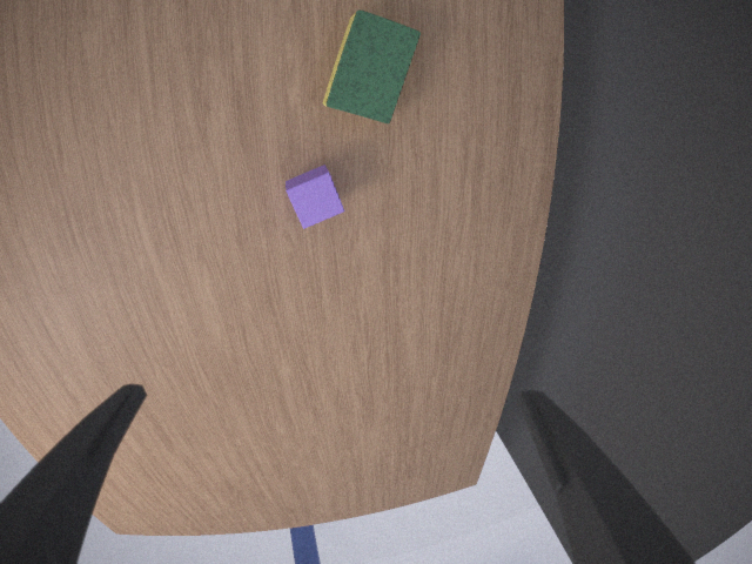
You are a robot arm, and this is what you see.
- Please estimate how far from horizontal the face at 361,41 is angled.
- Around 0 deg
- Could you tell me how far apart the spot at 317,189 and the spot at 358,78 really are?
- Around 0.129 meters
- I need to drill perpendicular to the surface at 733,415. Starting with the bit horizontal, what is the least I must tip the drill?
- Around 0 deg
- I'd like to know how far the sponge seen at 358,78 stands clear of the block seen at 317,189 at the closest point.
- Around 0.068 meters
